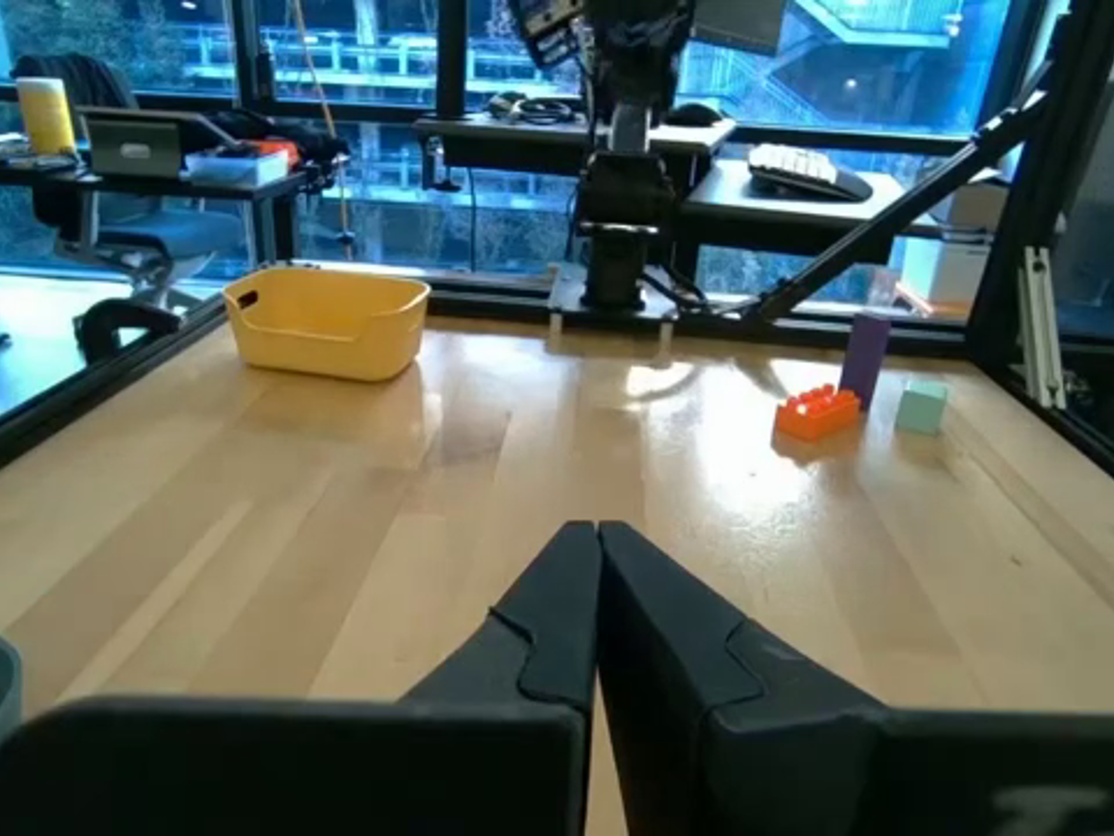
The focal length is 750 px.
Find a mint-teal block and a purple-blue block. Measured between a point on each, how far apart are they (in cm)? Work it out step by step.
Mint-teal block: at (924, 398), depth ≈ 57.2 cm
Purple-blue block: at (873, 328), depth ≈ 59.1 cm
Difference across the image ≈ 6.4 cm
Depth difference = 59.1 − 57.2 = 1.9 cm
Distance = √(difference across the image² + depth difference²) = √(6.4² + 1.9²) = 6.7 cm
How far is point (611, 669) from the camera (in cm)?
8.8
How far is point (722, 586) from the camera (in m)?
0.399
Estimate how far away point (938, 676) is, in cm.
34.6
